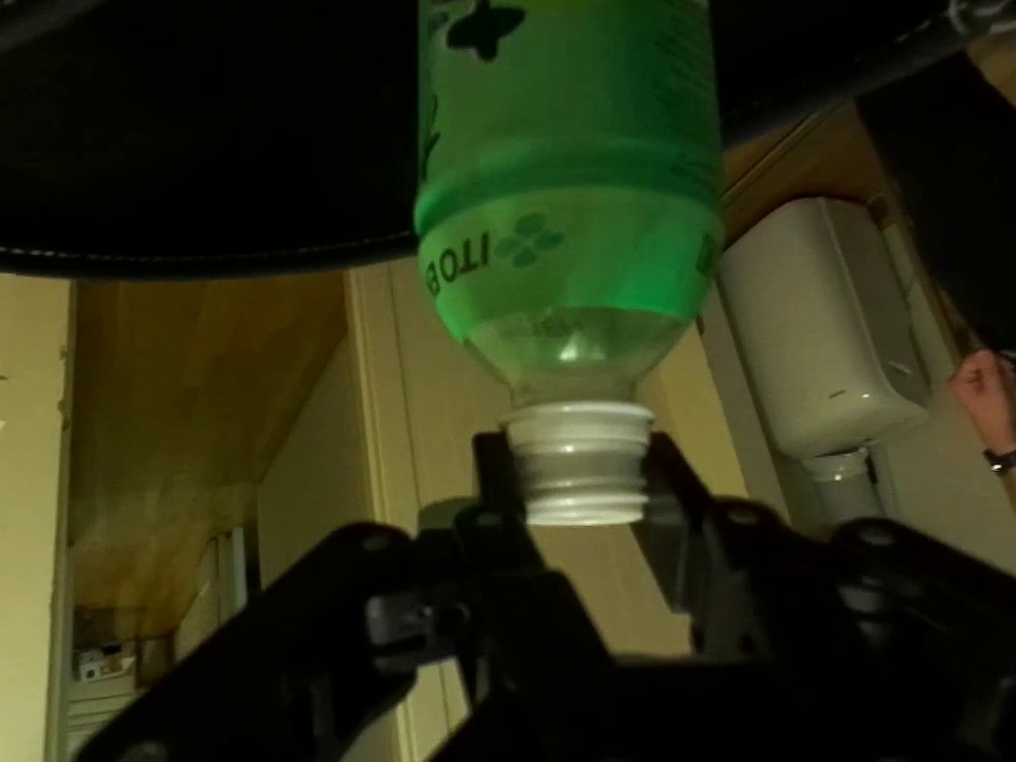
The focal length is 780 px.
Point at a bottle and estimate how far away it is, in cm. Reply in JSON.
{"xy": [569, 223], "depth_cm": 13.9}
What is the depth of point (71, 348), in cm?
169.0
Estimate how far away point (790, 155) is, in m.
1.963
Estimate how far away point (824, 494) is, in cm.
216.2
